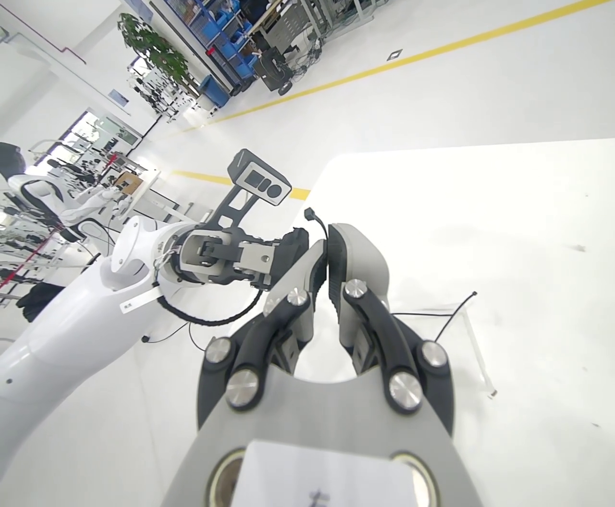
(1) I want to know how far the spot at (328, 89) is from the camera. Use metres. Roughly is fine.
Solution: 2.53 m
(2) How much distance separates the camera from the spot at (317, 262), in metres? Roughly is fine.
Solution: 0.11 m
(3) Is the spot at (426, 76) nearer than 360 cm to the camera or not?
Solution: Yes
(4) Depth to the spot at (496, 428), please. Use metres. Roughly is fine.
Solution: 0.23 m
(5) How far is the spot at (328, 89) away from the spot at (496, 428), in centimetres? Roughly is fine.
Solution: 303 cm
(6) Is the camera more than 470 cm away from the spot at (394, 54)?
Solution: No
